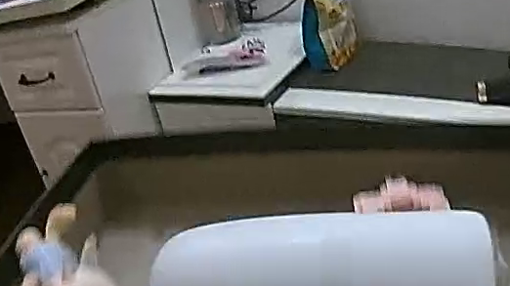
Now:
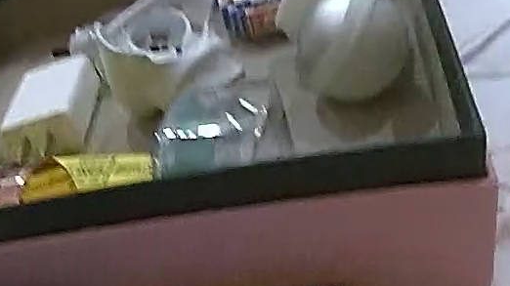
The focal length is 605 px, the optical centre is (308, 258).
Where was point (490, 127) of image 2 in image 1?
out of view
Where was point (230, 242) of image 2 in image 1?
out of view
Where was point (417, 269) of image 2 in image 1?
out of view
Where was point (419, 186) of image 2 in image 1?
out of view
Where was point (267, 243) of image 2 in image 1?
out of view
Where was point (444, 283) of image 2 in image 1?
out of view
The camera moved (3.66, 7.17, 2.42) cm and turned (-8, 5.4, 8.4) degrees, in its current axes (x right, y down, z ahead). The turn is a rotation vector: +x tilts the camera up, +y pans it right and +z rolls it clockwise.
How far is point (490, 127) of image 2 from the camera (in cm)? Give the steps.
Same point in image 1: out of view, so can't triangulate
Depth by eye ~ 22.0 cm
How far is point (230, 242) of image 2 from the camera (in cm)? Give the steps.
Same point in image 1: out of view, so can't triangulate
Depth by eye ~ 16.0 cm
